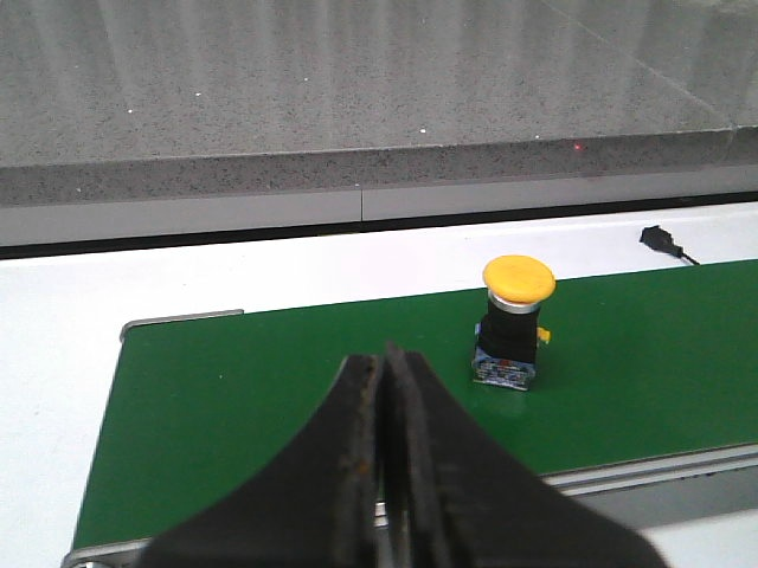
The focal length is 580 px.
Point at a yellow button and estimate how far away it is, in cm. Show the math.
Pixel: (516, 278)
Opposite edges: (485, 279), (554, 279)
Apparent span = 554 − 485 = 69 px
Actual span ≈ 3.7 cm
Depth = focal length × actual span / apparent span = 580 × 3.7 / 69 = 31.1 cm
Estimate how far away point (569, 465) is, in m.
0.304
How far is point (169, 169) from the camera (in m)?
0.527
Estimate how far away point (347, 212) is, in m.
0.595
